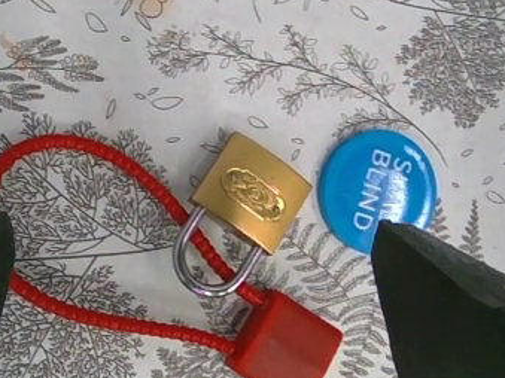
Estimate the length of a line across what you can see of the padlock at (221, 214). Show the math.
Actual size: about 3.6 cm
Opposite edges: (192, 196), (275, 249)
Size in pixels = sqrt((275 - 192)^2 + (249 - 196)^2) = 98 px
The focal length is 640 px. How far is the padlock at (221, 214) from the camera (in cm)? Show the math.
Distance = focal length * actual size / size in pixels = 640 * 3.6 / 98 = 23.5 cm
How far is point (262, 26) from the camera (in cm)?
24.9
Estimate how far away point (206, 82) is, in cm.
24.3
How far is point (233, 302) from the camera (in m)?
0.245
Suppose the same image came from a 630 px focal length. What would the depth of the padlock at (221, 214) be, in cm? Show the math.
Distance = focal length * actual size / size in pixels = 630 * 3.6 / 98 = 23.1 cm
